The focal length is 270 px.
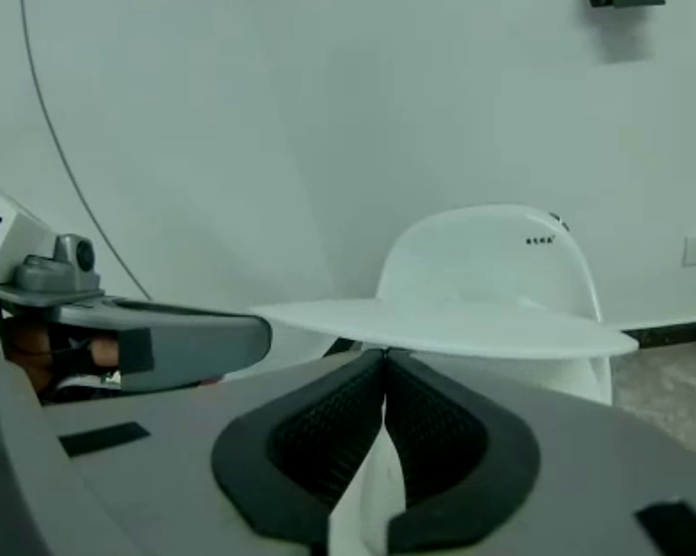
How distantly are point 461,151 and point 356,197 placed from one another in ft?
1.276

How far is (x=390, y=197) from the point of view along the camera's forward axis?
0.814m

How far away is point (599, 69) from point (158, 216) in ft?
3.768

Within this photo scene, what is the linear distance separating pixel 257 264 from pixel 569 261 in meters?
0.833

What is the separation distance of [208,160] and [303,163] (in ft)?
1.162

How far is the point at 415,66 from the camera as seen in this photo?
21.86 inches

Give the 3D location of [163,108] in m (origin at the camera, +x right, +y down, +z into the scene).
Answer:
(-0.525, -0.423, 0.576)

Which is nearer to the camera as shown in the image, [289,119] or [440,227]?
[440,227]

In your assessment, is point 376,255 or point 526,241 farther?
point 376,255

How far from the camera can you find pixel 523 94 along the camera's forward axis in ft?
1.494

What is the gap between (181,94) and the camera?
0.603 m

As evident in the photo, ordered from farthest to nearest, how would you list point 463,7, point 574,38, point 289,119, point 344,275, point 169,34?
point 344,275 → point 289,119 → point 169,34 → point 463,7 → point 574,38

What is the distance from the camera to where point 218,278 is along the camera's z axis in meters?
0.772

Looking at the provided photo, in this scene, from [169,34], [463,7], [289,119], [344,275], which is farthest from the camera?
[344,275]

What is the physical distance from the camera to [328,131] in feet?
2.662

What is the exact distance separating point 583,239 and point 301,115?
0.987m

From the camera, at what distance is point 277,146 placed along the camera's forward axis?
34.94 inches

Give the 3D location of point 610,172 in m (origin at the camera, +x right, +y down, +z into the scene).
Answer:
(0.638, -0.223, 0.432)

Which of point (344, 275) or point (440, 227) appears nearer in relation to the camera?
point (440, 227)

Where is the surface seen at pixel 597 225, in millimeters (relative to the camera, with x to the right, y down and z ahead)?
(648, -102, 513)

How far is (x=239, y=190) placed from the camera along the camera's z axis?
798 millimetres

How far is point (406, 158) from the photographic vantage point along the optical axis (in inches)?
28.23

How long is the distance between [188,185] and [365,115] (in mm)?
557
